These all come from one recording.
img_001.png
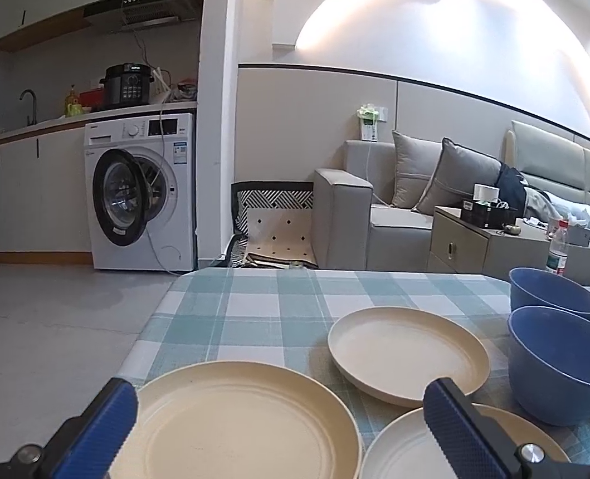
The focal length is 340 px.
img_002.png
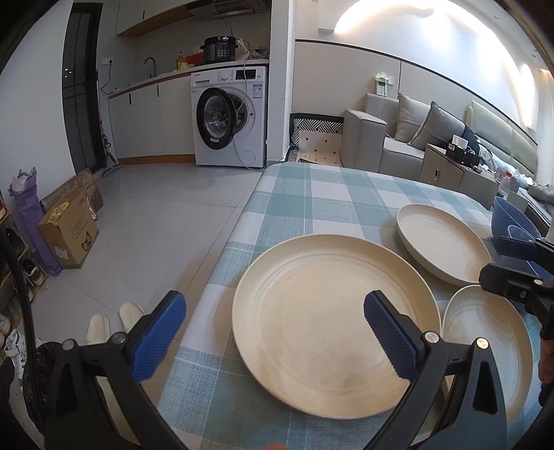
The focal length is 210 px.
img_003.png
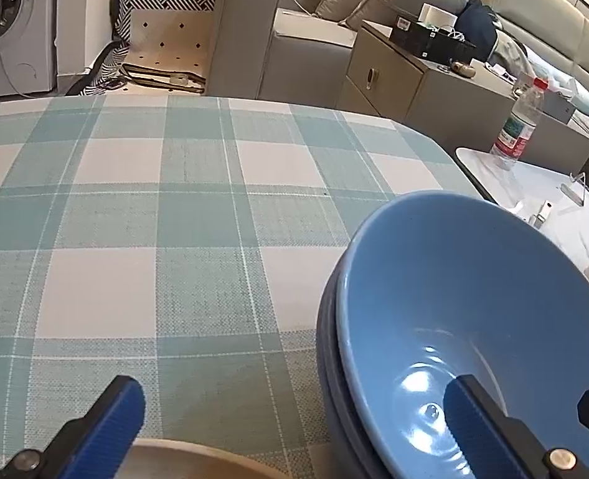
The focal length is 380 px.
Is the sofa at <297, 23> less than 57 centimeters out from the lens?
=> no
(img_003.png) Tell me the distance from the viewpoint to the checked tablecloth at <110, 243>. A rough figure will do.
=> about 24 centimeters
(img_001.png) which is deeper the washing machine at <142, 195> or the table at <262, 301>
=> the washing machine
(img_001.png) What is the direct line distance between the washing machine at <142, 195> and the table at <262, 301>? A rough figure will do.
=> about 110 centimeters
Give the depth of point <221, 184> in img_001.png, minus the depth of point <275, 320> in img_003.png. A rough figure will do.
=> 147 centimeters
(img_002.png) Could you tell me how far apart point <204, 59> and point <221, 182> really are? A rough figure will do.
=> about 111 centimeters
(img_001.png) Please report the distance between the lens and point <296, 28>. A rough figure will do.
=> about 192 centimeters
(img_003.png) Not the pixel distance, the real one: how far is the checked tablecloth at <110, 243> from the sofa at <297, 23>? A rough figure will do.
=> about 137 centimeters
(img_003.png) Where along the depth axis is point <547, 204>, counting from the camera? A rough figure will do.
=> about 68 centimeters
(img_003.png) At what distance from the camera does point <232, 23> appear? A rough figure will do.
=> about 110 centimeters
